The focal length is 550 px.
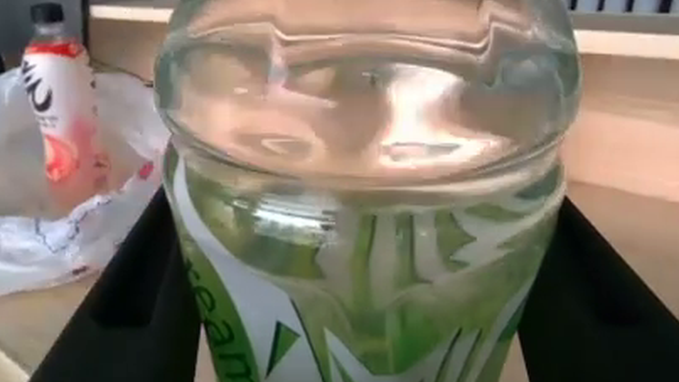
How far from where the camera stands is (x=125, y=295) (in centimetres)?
8.8

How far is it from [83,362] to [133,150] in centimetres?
56.9

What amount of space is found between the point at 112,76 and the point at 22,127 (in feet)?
0.361

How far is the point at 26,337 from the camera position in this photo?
399 mm

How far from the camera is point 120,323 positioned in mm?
83

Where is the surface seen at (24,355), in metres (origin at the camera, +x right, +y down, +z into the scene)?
(-0.226, 0.119, 0.383)

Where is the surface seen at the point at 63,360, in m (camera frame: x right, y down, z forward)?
(-0.038, 0.023, 0.074)

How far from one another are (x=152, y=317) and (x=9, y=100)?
0.591 m

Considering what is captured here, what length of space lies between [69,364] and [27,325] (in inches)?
15.76

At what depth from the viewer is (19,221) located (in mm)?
457

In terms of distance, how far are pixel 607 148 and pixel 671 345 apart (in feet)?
1.841

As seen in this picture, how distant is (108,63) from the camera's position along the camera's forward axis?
1035mm

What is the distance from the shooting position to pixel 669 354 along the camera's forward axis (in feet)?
0.250

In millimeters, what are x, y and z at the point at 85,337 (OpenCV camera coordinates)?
(-37, 21, 78)

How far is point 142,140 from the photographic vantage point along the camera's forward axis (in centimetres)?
60.3

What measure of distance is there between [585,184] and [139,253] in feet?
1.927

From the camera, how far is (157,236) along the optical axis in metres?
0.098

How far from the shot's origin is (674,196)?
21.98 inches
